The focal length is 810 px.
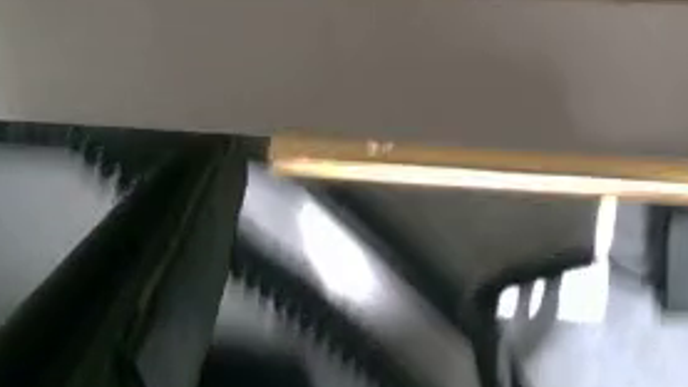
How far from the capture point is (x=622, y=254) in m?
0.726

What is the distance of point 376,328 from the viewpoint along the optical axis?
0.494 meters

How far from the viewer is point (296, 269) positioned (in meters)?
0.486

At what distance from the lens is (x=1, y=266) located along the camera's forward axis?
1.713 feet

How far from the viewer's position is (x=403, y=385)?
1.639 ft

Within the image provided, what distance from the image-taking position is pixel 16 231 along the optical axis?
0.512 metres

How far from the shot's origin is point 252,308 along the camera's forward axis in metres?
0.489

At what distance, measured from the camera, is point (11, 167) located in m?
0.501

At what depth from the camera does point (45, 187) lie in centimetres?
49.9
